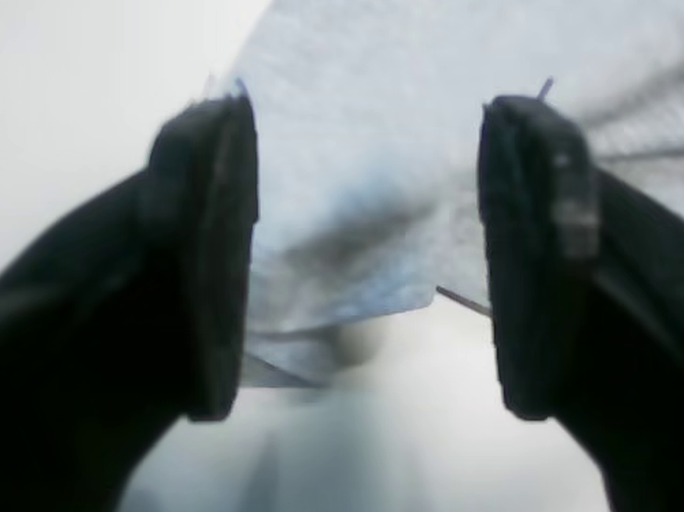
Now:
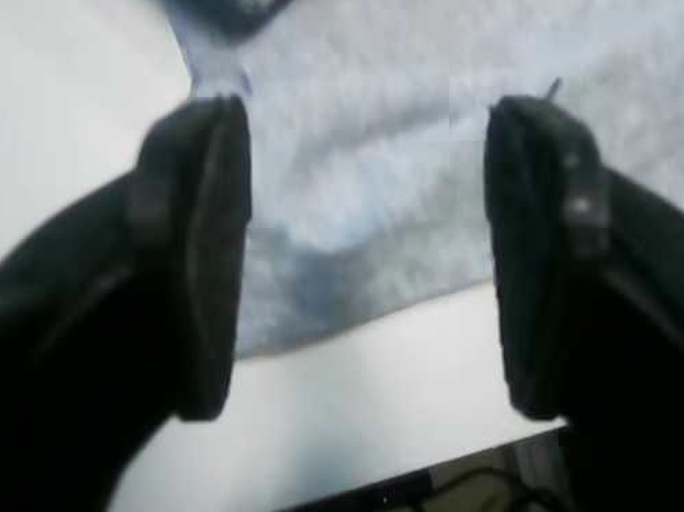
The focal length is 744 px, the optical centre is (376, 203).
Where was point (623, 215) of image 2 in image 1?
on the gripper
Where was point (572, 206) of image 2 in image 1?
on the gripper
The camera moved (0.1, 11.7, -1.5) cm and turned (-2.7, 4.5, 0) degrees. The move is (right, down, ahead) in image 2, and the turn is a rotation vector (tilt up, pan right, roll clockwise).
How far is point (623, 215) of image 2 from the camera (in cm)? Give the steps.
In image 1: it moves with the camera, so can't triangulate
Depth ≈ 7.9 cm
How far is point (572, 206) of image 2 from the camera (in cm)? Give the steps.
In image 1: it moves with the camera, so can't triangulate
Depth ≈ 7.7 cm
